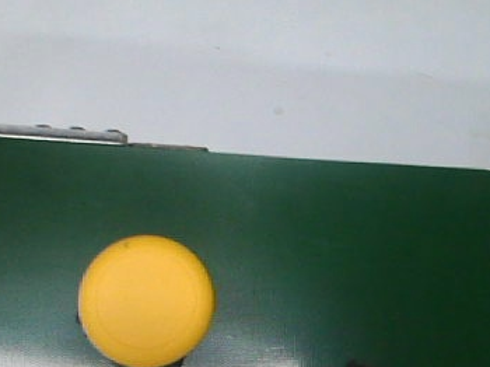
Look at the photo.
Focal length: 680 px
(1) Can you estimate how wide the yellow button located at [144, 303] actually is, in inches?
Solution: 1.5 in
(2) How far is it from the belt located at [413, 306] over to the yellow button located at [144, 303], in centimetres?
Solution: 13.7 cm
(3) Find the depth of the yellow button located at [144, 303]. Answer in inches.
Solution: 7.4 in
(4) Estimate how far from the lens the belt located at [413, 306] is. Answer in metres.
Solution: 0.282 m
